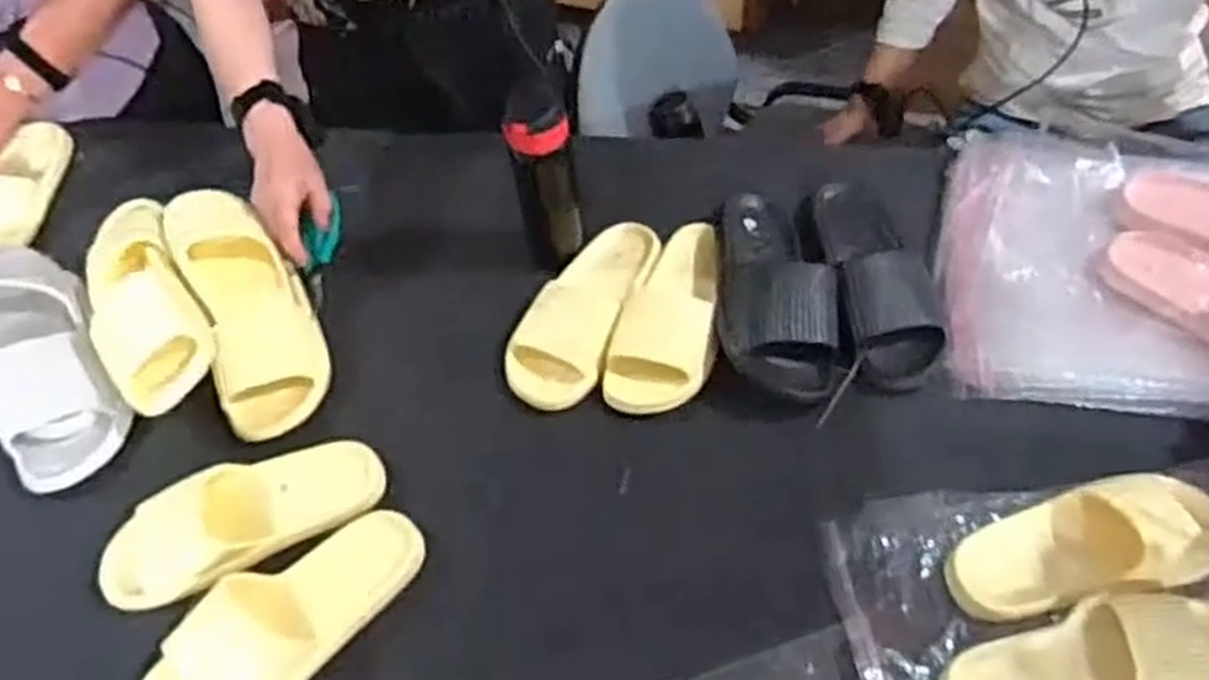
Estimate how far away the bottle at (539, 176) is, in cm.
96.4
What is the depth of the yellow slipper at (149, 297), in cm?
99.2
